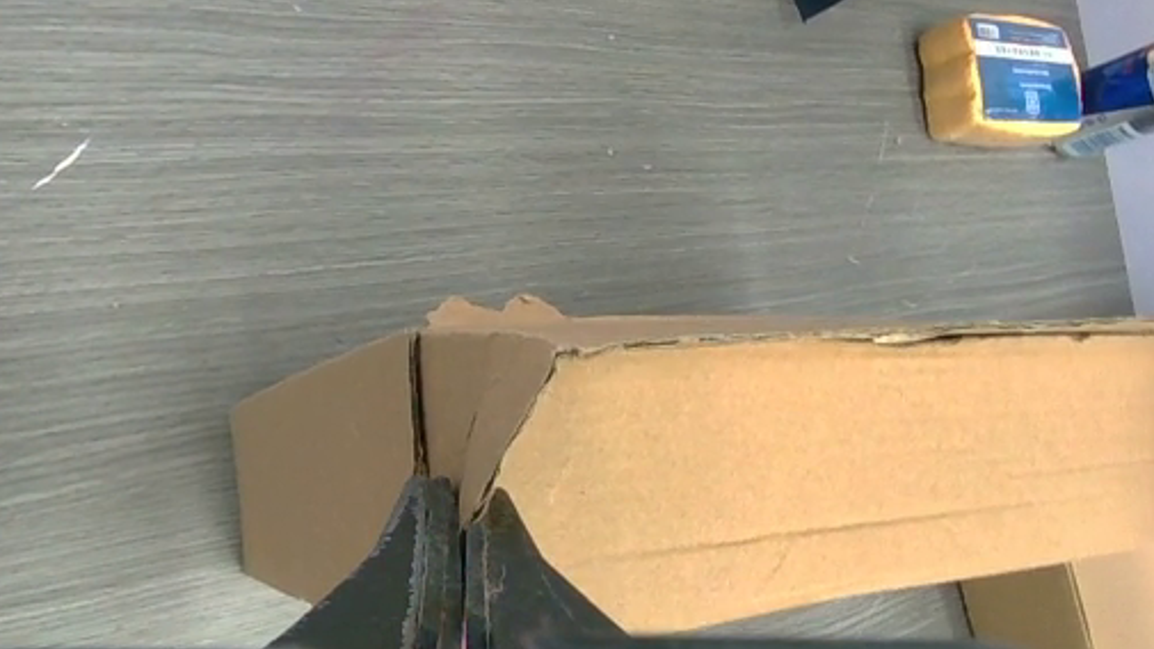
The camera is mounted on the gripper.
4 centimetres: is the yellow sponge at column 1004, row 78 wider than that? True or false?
true

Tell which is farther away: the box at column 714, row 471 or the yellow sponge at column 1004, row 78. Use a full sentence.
As for the box at column 714, row 471 and the yellow sponge at column 1004, row 78, the farther away is the yellow sponge.

